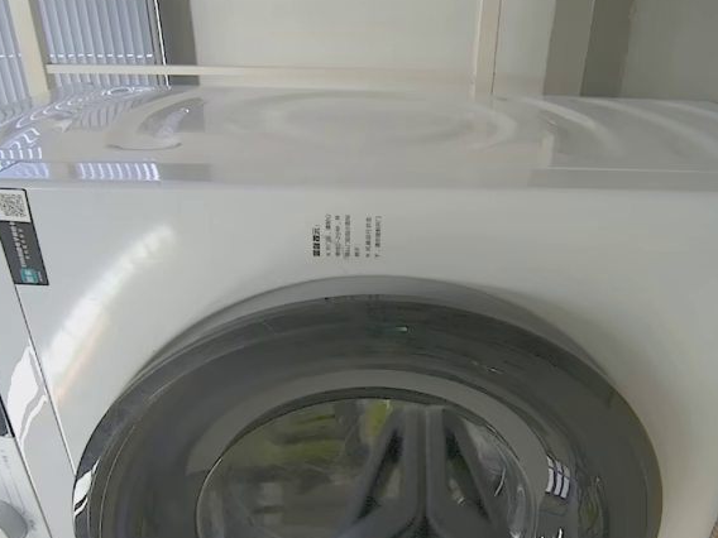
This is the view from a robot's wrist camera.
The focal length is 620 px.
[INFO] which farther pixel (659, 20) or pixel (188, 297): pixel (659, 20)
[INFO] pixel (80, 349) depth estimate: 44.3 centimeters
[INFO] depth reading for pixel (711, 82): 74.2 centimeters
[INFO] true distance pixel (536, 393) to pixel (659, 20): 71.6 centimeters
[INFO] measured distance pixel (80, 349) to pixel (711, 82): 74.4 centimeters
[INFO] dist pixel (714, 292) to pixel (63, 241): 43.0 centimeters
[INFO] depth reading for pixel (536, 393): 39.9 centimeters
[INFO] pixel (714, 292) depth: 40.7 centimeters
